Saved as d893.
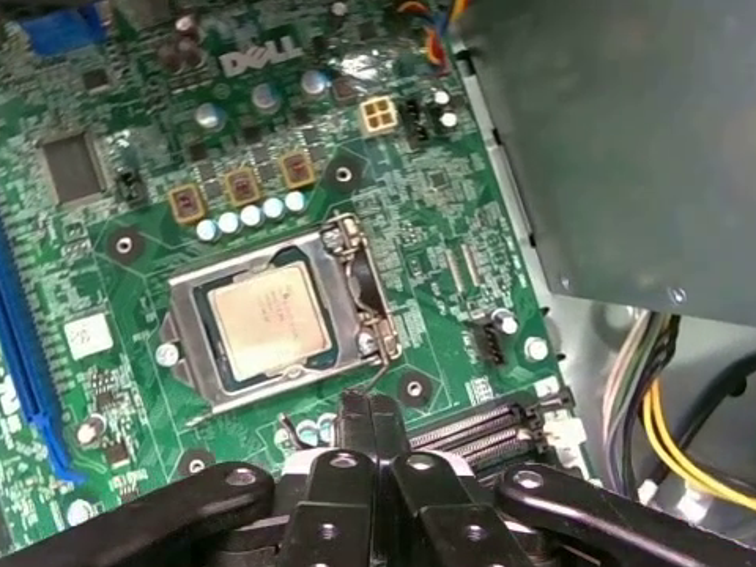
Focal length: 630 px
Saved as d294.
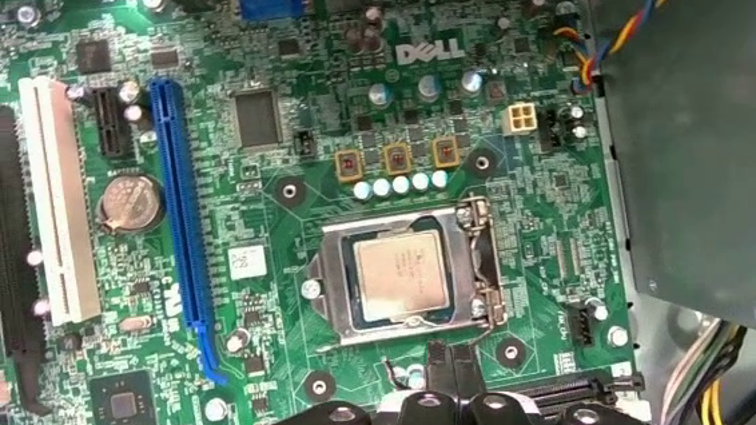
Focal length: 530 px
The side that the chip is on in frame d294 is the left.
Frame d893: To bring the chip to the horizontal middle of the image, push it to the right.
